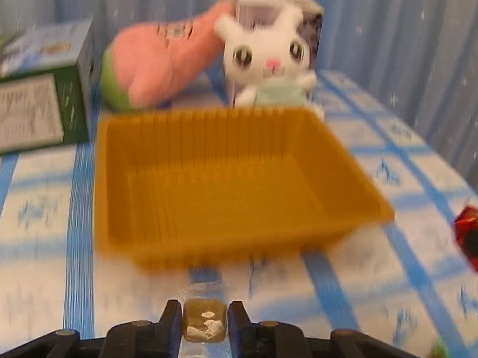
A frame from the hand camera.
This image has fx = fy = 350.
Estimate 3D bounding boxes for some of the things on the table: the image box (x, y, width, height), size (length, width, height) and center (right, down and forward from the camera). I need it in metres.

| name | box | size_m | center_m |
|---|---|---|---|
| orange plastic basket | [94, 108, 299, 159] | [0.267, 0.206, 0.069] | [-0.008, 0.005, 0.365] |

